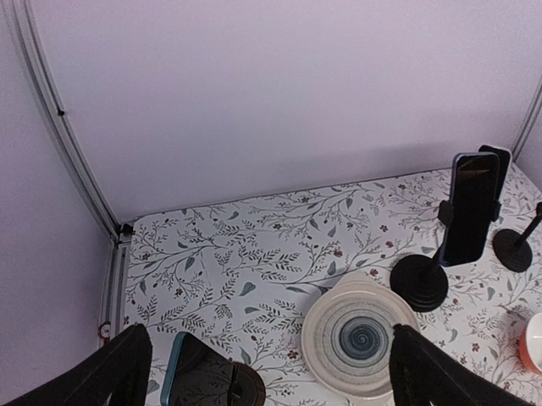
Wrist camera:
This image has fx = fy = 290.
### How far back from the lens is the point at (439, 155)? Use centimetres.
65.6 cm, roughly.

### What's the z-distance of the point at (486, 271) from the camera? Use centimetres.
45.0 cm from the camera.

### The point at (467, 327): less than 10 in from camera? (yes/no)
No

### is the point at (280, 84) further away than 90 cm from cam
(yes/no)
No

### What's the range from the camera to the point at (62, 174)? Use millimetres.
It's 417 mm away.

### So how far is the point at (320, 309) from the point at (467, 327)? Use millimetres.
About 266 mm apart.

